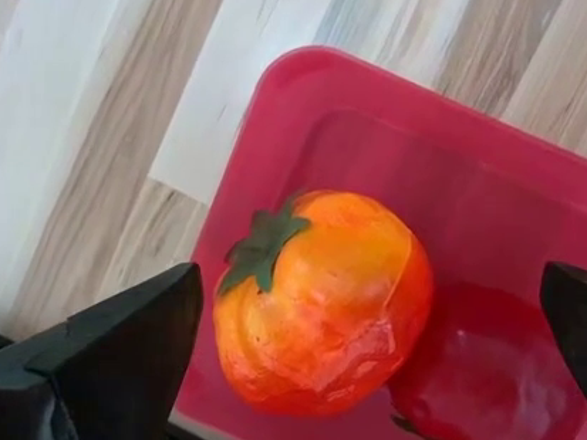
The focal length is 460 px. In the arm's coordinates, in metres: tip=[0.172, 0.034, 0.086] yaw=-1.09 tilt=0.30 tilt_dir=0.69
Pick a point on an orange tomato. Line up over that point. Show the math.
Orange tomato: pixel (323, 298)
Going straight down, the gripper lands at: (371, 271)
Gap right in the image ≈ -0.014 m
Gap up in the image ≈ -0.007 m
Image right, in the arm's axes = (cos(yaw), sin(yaw)) = (cos(-1.09), sin(-1.09)) = (0.462, -0.887)
Image up, in the arm's axes = (-sin(yaw), cos(yaw)) = (0.887, 0.462)
Move = gap right × image right + gap up × image up = -0.014 × (0.462, -0.887) + (-0.007) × (0.887, 0.462) = (-0.013, 0.009) m
Goal = tip + move = (0.172, 0.034) + (-0.013, 0.009) = (0.159, 0.043) m
Length of the move = √((-0.013)² + 0.009²) = 0.016 m
Lined up to begin with (within 0.02 m)? 0.016 < 0.02, so yes
